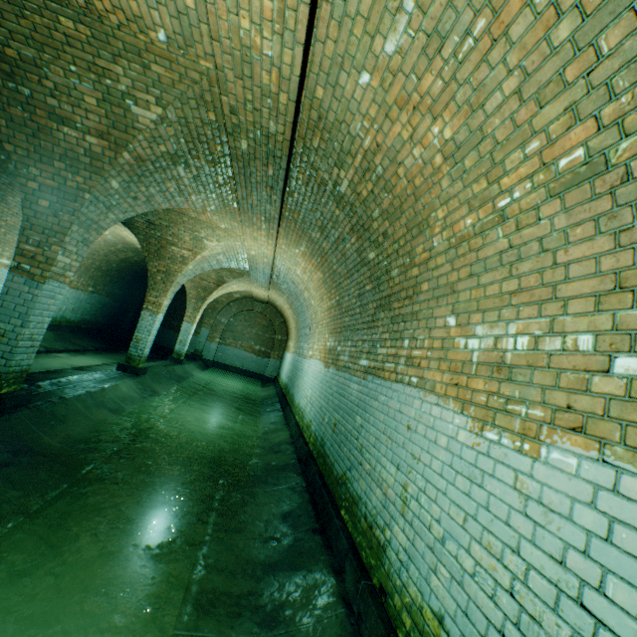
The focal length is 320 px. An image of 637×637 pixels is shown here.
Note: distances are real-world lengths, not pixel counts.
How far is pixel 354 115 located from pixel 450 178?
48.0 inches

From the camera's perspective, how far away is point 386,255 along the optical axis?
389 cm

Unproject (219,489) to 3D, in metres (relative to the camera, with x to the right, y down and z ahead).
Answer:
(-1.47, 2.53, 4.72)

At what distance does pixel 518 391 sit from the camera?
1811mm

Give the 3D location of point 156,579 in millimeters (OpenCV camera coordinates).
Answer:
(-1496, 2416, 2945)

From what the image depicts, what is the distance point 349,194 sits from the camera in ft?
13.4

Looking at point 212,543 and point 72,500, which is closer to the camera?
point 212,543

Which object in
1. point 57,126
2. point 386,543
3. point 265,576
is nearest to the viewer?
point 386,543

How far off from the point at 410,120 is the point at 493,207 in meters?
1.05

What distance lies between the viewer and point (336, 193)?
14.2 ft

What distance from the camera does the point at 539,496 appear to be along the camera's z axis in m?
1.53

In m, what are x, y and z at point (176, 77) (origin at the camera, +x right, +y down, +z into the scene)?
(-1.51, -2.56, 3.38)

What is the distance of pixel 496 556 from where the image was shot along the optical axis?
166 cm

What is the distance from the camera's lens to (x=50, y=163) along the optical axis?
4.22m

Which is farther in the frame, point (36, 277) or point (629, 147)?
point (36, 277)

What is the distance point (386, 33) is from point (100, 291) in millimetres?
17106

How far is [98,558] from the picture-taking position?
9.78 ft

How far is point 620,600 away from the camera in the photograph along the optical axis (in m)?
1.14

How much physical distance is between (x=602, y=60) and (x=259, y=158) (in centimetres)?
375

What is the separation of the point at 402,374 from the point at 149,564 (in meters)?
3.09

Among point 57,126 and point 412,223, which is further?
point 57,126

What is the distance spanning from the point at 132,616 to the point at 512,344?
11.5 feet

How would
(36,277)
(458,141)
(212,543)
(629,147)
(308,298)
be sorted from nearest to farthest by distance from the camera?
(629,147) < (458,141) < (212,543) < (36,277) < (308,298)
